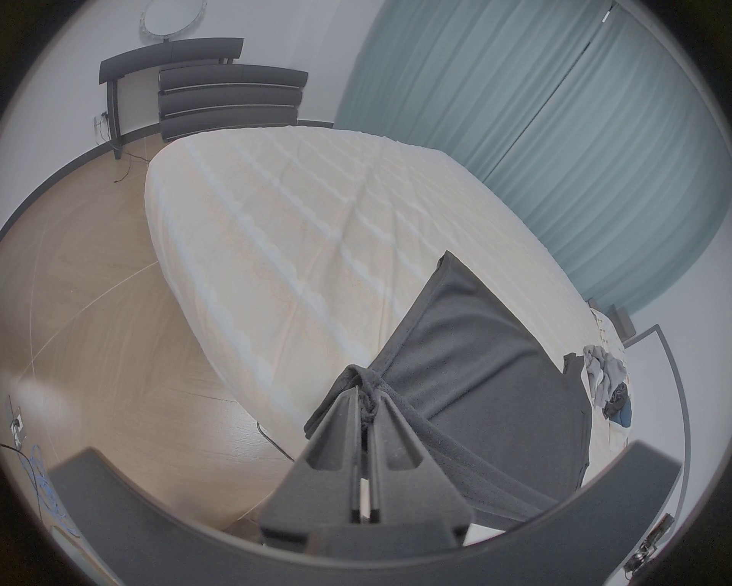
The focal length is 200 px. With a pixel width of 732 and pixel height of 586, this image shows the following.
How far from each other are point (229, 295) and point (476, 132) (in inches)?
68.88

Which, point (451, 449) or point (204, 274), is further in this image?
point (204, 274)

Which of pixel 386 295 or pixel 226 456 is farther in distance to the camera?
pixel 226 456

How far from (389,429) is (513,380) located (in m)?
0.273

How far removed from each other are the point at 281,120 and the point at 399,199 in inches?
78.64

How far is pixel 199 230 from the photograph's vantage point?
0.176 meters

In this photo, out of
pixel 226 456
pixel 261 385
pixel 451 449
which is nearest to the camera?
pixel 451 449

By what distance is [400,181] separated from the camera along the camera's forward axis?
43.0cm

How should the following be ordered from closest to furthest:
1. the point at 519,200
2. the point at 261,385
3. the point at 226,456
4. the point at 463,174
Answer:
the point at 261,385 → the point at 226,456 → the point at 463,174 → the point at 519,200

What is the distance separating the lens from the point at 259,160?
0.270m

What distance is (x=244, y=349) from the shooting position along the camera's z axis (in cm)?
14.8

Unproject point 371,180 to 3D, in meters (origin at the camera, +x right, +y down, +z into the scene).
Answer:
(0.013, -0.231, 0.370)

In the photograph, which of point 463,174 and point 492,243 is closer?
point 492,243

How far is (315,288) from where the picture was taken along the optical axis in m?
0.191

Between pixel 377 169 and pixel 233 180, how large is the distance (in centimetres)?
31.8

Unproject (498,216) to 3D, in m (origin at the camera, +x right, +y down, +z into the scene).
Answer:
(0.551, -0.318, 0.690)

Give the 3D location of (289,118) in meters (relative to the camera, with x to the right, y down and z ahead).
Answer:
(-0.724, -1.704, 1.455)

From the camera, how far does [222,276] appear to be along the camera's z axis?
0.165 m

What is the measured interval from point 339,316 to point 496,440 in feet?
0.739

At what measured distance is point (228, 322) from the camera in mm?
152

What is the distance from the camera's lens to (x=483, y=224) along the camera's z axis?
52.1 cm

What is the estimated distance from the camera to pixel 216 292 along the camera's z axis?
0.158m

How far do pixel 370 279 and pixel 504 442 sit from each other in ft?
0.832
